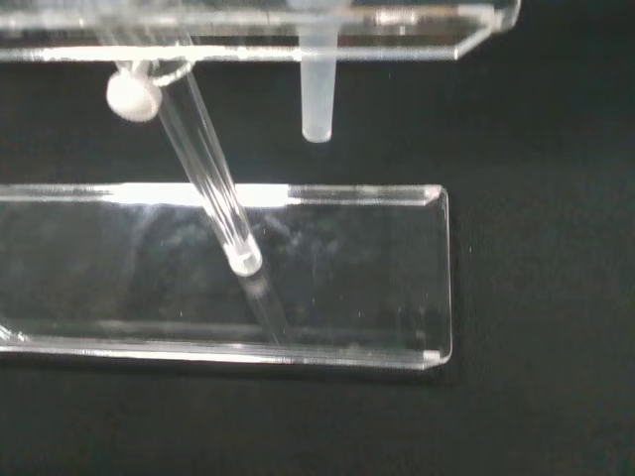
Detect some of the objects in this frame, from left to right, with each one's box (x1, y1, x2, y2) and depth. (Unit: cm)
- white round ball: [106, 71, 162, 122], 16.5 cm
- translucent plastic tube: [159, 72, 262, 277], 20.3 cm
- translucent plastic tube: [299, 27, 338, 143], 17.6 cm

